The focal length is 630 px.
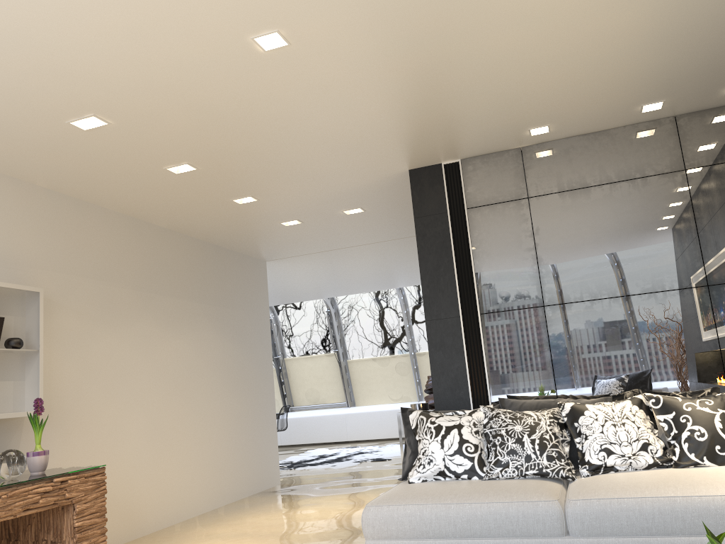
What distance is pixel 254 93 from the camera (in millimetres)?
3808

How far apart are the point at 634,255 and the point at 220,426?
4589mm

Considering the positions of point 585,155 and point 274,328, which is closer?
point 585,155

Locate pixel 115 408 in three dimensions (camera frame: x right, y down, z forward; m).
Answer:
(-2.13, 1.17, 5.41)

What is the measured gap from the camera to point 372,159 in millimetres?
5087

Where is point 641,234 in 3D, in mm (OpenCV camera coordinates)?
(2090, -279, 4710)

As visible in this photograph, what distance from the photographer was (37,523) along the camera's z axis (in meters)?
3.97

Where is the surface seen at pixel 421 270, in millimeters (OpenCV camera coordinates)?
(493, -15, 5235)

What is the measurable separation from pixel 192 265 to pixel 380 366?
7231 millimetres

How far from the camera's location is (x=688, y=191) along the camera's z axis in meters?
4.64

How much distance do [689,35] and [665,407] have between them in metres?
2.25

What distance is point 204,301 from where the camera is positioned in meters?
6.96

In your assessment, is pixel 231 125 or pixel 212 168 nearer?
pixel 231 125

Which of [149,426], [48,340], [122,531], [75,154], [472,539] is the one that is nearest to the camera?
[472,539]

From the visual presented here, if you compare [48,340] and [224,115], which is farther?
[48,340]

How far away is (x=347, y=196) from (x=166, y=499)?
3316 millimetres

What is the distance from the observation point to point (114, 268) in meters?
5.66

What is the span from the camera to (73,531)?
3875 millimetres

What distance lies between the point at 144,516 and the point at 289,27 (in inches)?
175

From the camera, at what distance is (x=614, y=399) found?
4.61m

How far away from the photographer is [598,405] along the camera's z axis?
4063 millimetres

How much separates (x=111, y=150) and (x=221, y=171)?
88 cm

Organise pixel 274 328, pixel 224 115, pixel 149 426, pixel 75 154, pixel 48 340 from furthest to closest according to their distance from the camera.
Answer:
1. pixel 274 328
2. pixel 149 426
3. pixel 48 340
4. pixel 75 154
5. pixel 224 115
